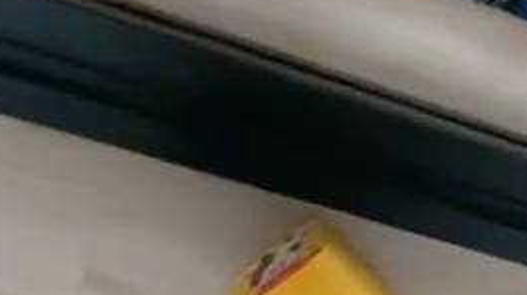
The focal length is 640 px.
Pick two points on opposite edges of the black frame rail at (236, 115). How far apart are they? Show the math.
Physical size ≈ 2.3 cm
Opposite edges: (219, 175), (256, 50)
Size in pixels = √((256 - 219)² + (175 - 50)²) = 130 px
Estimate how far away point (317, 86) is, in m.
0.105
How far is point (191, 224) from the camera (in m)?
0.125
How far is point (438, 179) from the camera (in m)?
0.113
